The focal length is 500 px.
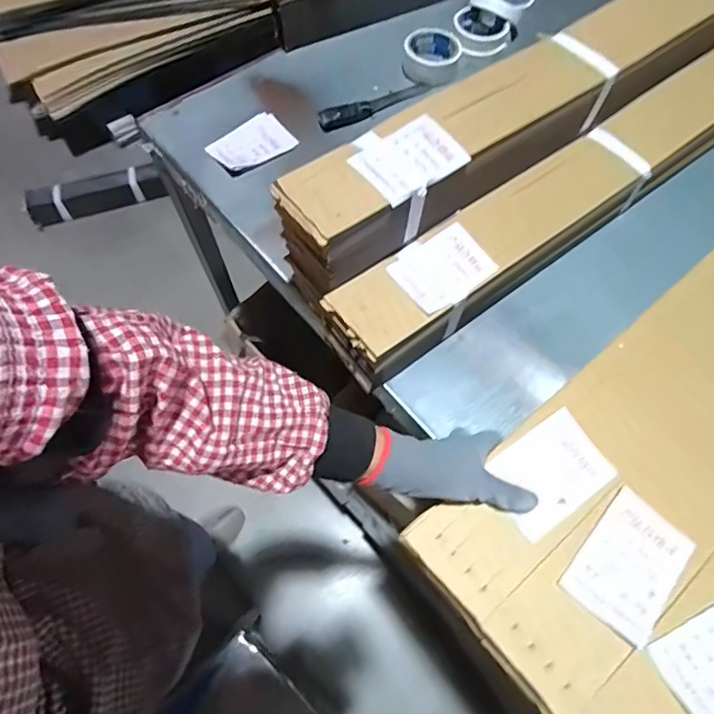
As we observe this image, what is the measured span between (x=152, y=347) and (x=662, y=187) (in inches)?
29.42

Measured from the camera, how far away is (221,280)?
3.435 feet

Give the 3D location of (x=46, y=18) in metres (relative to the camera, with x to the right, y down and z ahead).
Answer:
(-1.112, -1.211, 1.778)

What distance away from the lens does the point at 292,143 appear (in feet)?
2.485

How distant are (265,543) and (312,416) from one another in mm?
1026

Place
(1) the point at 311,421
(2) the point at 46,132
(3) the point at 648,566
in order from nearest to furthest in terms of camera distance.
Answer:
(1) the point at 311,421, (3) the point at 648,566, (2) the point at 46,132

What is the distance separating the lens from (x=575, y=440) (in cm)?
46.7

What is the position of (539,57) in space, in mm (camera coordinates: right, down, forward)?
(210, -345, 574)

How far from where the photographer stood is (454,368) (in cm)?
60.1

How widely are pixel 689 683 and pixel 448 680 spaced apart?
897mm

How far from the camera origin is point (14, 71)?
1963 mm

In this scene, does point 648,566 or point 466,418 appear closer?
point 648,566

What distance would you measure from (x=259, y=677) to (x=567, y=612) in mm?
283

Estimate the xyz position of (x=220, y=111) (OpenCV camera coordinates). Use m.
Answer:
(-0.221, -0.399, 0.807)

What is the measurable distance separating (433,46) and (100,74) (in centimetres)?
151.5

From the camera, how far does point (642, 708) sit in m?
0.386

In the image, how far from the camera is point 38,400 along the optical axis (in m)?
0.216

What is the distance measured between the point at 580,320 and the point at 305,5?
67.7 cm

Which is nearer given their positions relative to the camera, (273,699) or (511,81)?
(273,699)

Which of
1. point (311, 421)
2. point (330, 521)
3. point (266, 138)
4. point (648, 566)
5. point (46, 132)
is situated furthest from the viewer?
point (46, 132)

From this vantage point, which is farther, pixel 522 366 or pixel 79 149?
pixel 79 149

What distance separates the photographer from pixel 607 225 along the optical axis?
686 millimetres

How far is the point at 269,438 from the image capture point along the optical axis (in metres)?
0.352
